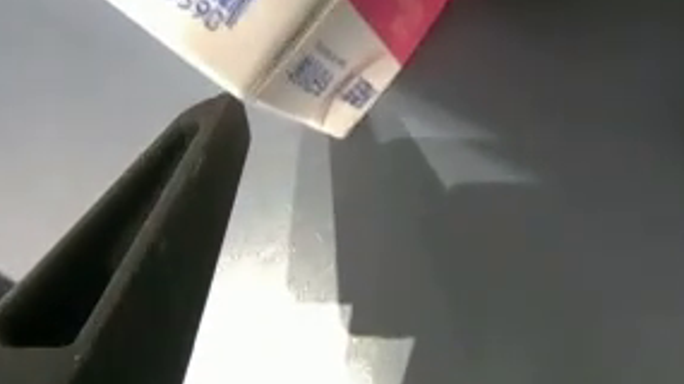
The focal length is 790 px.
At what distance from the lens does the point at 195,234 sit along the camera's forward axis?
0.11 m

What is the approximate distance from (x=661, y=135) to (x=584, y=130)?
0.053 feet

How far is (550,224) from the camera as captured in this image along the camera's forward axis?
0.525 feet

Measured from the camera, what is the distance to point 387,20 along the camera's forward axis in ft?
0.42

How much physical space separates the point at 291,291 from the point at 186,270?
6.7 cm

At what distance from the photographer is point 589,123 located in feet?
0.52

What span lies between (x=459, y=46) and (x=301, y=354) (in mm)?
72

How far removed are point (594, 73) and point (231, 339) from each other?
94mm

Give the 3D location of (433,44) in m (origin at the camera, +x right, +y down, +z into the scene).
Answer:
(0.020, -0.031, 0.164)

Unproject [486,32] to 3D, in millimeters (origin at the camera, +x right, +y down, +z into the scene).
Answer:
(31, -34, 162)

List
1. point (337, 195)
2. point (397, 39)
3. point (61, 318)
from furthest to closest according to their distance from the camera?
point (337, 195) > point (397, 39) > point (61, 318)

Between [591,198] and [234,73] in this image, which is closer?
[234,73]

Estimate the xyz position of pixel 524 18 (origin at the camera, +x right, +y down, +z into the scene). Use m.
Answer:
(0.039, -0.037, 0.160)

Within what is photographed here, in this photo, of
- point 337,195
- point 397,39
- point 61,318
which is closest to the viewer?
point 61,318

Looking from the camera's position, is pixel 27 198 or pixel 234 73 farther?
pixel 27 198

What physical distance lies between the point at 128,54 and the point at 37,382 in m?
0.11

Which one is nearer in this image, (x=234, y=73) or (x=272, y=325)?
(x=234, y=73)

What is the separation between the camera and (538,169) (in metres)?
0.16

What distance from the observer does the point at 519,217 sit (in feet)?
0.53

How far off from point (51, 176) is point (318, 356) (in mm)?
68

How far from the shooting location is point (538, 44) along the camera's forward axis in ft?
0.52

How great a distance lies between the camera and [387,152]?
16.6 centimetres

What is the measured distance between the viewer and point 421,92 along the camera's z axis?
0.539ft
